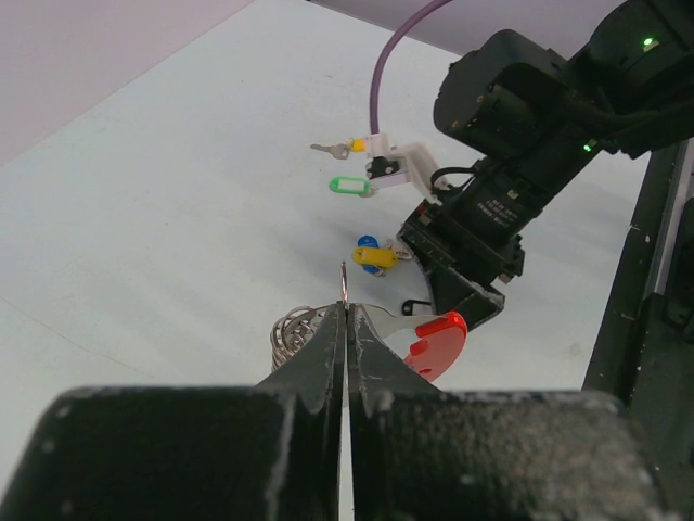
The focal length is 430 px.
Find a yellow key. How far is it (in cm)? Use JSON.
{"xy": [382, 257], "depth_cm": 45.9}
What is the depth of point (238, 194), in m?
0.508
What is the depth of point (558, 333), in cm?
42.9
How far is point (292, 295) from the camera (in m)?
0.438
